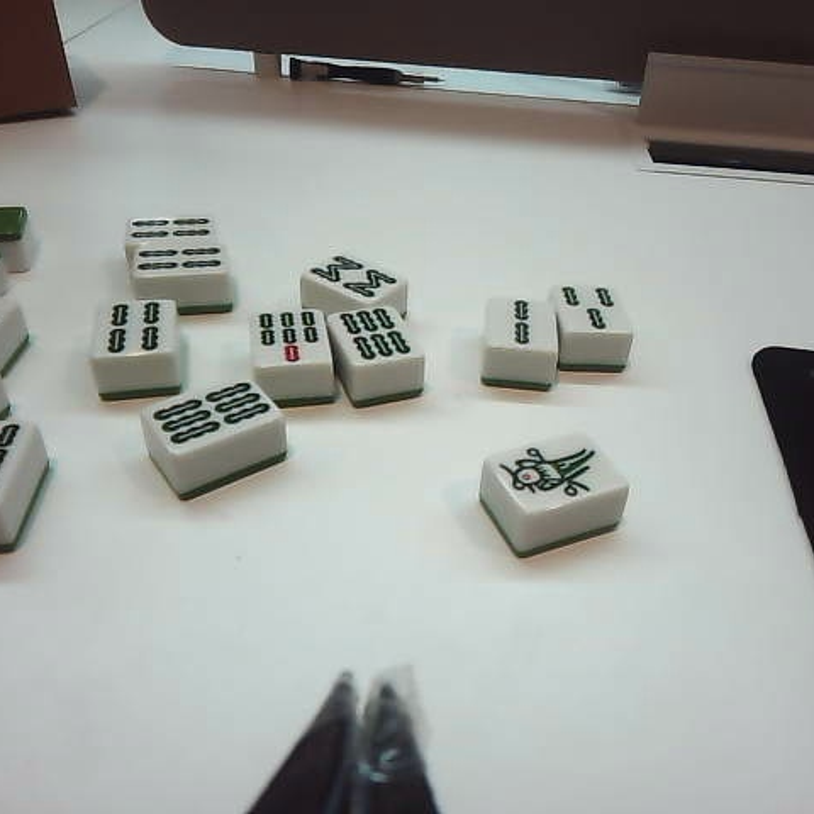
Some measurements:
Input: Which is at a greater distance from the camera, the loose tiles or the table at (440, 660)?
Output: The loose tiles.
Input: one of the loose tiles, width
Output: Approximately 4.9 cm.
